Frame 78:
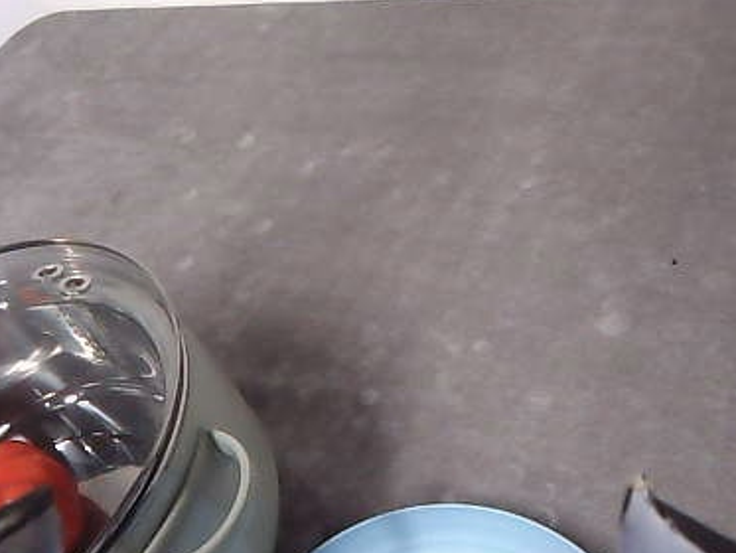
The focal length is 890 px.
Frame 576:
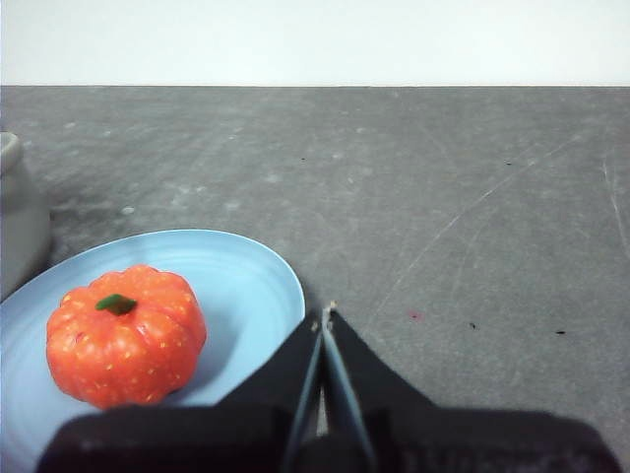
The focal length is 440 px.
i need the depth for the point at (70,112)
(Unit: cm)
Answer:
Close to 68.6 centimeters.
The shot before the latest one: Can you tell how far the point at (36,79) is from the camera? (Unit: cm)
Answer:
That's 95.1 centimeters.
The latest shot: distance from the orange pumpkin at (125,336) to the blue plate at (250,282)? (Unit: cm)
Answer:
Around 11.4 centimeters.
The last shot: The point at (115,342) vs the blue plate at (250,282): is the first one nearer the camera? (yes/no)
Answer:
Yes.
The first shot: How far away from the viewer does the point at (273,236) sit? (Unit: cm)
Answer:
I'd say 65.6 centimeters.
